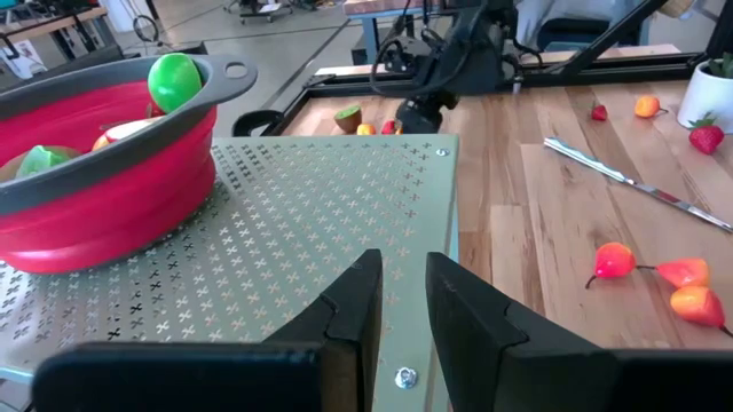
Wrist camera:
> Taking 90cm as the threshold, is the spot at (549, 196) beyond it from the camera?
no
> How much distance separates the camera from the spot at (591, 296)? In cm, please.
Its depth is about 33.3cm.
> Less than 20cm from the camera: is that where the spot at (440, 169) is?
no
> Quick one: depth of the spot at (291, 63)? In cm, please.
I'd say 380.3cm.
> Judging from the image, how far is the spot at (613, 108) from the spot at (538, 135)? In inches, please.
About 5.7in, straight-line.
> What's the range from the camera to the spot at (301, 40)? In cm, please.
The camera is 446.3cm from the spot at (301, 40).
